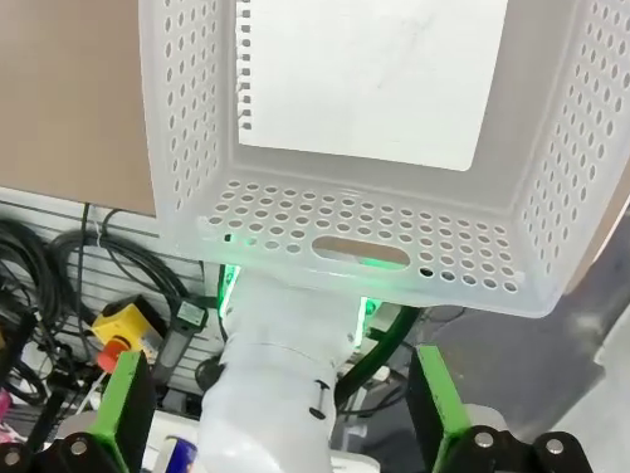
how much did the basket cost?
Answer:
can't tell from the photo
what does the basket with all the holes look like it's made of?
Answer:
it looks like it's made of white plastic.
Depth to the flat sheet seen at (375, 48), please. A rough figure will do. Reply in plain English.
Answer:
The camera is separated from the flat sheet seen at (375, 48) by 0.23 m.
Compute the depth of the spot at (628, 322) in camera coordinates. A rough figure will do. Reply in plain English.
Answer:
The distance between the lens and the spot at (628, 322) is 1.36 m.
how far away is the basket seen at (356, 248) from the camera in this shot
A rough figure will do. Reply in plain English.
Answer:
The scene depth at the basket seen at (356, 248) is 0.25 m.
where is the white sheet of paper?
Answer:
it's lying in the bottom of the white basket.
Tell me how far it is between the flat sheet seen at (375, 48) and the spot at (511, 154). A rough figure will do. Reply in plain English.
Answer:
The straight-line distance between the flat sheet seen at (375, 48) and the spot at (511, 154) is 0.10 m.
